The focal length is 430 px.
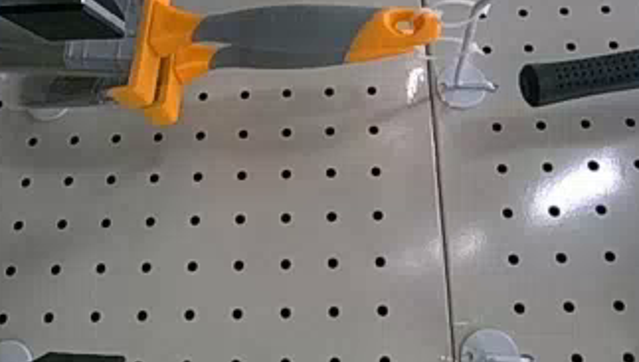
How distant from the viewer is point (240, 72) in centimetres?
30.3

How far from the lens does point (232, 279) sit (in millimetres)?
264

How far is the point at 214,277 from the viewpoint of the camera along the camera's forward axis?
0.868 ft

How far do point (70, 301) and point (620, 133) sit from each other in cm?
36.6

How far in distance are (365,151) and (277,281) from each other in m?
0.100

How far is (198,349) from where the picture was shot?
0.831 ft

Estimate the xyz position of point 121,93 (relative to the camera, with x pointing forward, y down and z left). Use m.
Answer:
(0.211, -0.042, 0.095)

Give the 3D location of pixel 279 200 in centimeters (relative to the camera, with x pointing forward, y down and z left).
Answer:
(27.6, 1.3, 2.5)

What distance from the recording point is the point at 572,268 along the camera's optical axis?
25.3 cm

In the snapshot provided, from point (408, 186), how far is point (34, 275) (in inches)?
9.54

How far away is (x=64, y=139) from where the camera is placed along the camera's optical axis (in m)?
0.298

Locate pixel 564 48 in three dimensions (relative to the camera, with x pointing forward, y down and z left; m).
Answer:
(0.294, -0.092, -0.171)

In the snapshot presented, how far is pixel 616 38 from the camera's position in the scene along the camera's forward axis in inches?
11.55

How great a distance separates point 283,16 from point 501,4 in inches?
7.34

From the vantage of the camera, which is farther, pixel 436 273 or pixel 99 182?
pixel 99 182

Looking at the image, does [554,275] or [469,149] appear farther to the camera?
[469,149]

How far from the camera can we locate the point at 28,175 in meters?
0.292

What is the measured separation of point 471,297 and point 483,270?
18 millimetres

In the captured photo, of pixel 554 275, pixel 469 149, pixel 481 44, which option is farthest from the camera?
pixel 481 44

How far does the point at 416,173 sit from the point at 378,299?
0.084 m

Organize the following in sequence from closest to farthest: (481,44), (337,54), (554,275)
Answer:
(337,54) → (554,275) → (481,44)

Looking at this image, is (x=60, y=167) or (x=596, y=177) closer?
(x=596, y=177)

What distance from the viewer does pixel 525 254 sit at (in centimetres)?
25.8
